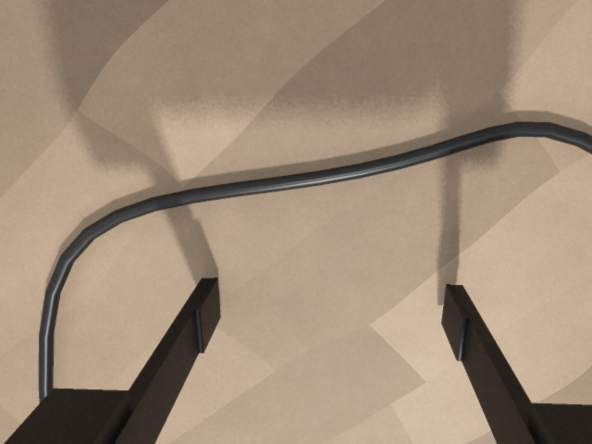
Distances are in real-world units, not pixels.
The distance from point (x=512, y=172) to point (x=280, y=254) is 2.7 in.
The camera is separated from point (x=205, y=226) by 5.0 in.
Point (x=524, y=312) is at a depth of 5.1 in.
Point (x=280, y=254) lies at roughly 5.1 in from the camera.
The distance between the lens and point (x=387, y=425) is 5.9 in.
